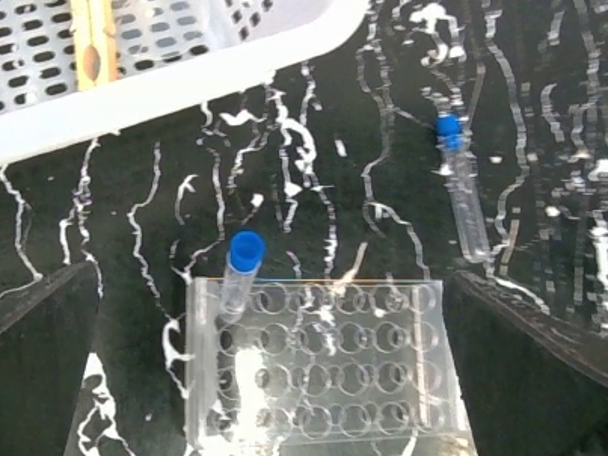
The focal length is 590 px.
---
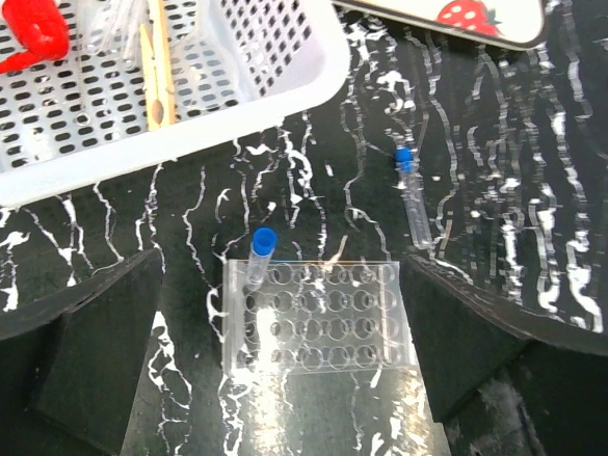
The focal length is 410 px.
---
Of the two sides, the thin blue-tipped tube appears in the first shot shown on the right.
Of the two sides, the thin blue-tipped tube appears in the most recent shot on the right.
